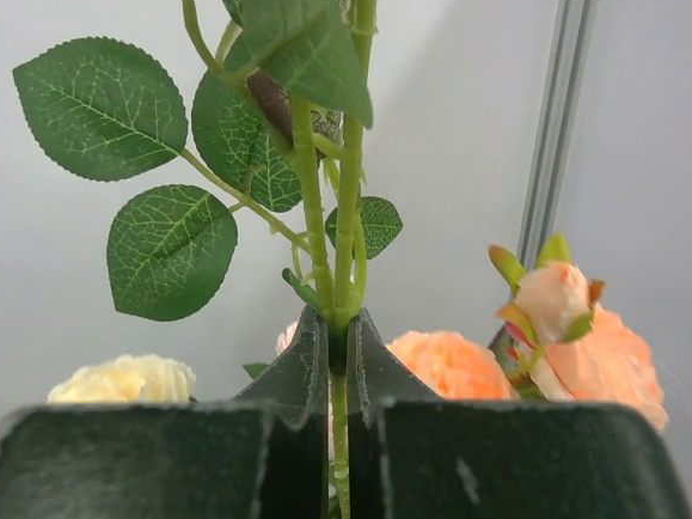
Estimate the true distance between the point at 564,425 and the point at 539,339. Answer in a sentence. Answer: The point at 539,339 lies at a distance from the point at 564,425 of about 152 mm.
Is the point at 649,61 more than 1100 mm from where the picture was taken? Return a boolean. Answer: false
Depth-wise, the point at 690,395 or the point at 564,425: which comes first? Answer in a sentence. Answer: Of the point at 690,395 and the point at 564,425, the camera is closer to the point at 564,425.
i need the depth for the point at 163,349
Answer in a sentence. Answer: From where the picture was taken, the point at 163,349 is about 575 mm away.
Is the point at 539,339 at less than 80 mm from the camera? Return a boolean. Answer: false
